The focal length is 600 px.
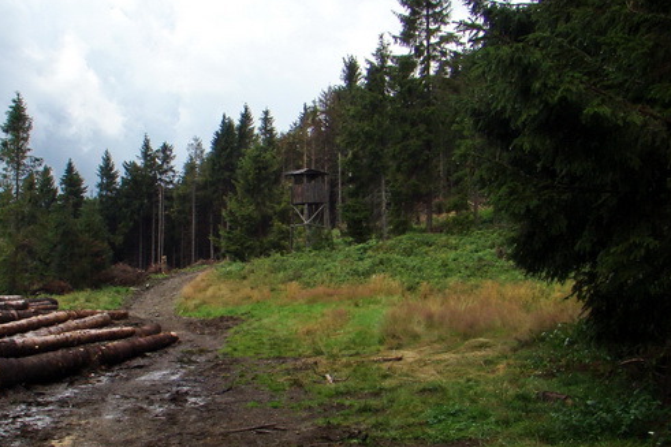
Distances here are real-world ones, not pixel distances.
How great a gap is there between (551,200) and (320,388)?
4672 mm

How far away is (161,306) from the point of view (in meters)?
30.6

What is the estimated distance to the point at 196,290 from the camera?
31.4m

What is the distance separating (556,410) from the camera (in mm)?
7221

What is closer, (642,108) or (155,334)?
(642,108)

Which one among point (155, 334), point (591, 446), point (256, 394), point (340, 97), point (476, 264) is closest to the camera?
point (591, 446)

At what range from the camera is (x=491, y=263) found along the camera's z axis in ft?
85.1

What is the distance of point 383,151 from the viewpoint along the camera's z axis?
40148mm

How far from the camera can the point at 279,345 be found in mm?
14970

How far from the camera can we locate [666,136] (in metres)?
6.42

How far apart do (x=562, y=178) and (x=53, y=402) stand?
8.13 m

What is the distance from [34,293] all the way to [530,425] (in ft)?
140

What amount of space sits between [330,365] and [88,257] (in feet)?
122

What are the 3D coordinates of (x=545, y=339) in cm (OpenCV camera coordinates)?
(366, 209, 1117)

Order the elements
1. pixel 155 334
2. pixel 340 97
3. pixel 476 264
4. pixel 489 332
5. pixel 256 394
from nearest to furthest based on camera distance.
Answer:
pixel 256 394 < pixel 489 332 < pixel 155 334 < pixel 476 264 < pixel 340 97

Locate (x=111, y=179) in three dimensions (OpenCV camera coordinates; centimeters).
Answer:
(-2719, -533, 6960)

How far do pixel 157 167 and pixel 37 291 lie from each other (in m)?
29.5

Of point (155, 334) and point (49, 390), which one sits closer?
point (49, 390)

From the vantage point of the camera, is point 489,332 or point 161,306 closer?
point 489,332

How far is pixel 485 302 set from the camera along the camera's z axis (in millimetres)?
15464

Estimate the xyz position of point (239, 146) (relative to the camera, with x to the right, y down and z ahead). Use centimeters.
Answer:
(-1080, -841, 6585)

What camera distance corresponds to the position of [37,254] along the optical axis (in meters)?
43.0

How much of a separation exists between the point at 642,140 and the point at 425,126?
109 ft
